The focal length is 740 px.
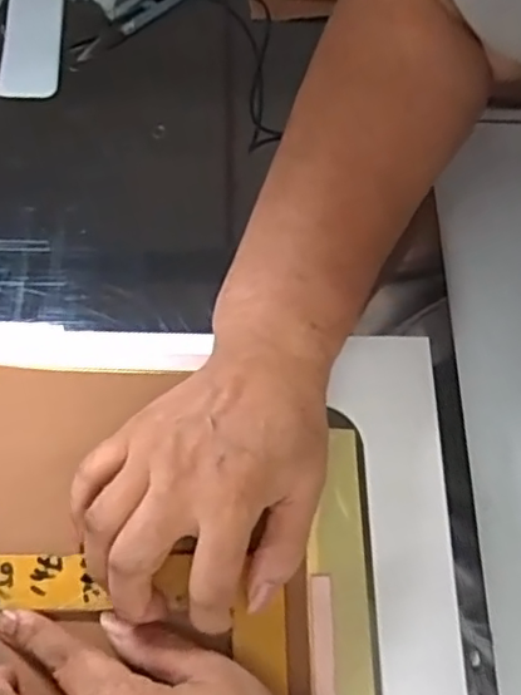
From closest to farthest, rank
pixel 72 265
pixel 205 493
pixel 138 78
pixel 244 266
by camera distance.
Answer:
1. pixel 205 493
2. pixel 244 266
3. pixel 72 265
4. pixel 138 78

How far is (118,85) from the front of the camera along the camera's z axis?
47.6 centimetres

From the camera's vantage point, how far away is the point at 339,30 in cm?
36.1

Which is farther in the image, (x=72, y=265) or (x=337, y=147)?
(x=72, y=265)

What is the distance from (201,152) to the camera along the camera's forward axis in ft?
1.54

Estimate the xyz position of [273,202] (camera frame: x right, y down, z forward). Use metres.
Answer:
(0.006, -0.072, 0.364)

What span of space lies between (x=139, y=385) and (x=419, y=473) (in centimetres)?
15.8

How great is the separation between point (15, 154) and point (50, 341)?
131 millimetres

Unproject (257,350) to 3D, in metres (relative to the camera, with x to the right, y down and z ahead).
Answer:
(-0.002, 0.001, 0.359)

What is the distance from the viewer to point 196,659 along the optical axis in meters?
0.33

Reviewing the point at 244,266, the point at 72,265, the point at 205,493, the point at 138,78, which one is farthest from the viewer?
the point at 138,78

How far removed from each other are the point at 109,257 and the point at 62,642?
211mm

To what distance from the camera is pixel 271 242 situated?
0.36m

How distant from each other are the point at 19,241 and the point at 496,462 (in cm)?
30.2

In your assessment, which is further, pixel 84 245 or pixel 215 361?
pixel 84 245

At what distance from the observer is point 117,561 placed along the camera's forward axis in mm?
318

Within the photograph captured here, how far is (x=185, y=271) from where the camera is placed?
434 mm

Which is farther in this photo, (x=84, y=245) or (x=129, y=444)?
(x=84, y=245)

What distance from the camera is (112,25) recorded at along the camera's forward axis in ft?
1.60

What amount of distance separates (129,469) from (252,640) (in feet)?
0.32

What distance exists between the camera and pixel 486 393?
42.8 centimetres

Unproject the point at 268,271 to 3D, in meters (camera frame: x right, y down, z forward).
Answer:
(0.003, -0.038, 0.361)

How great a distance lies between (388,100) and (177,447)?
193 mm
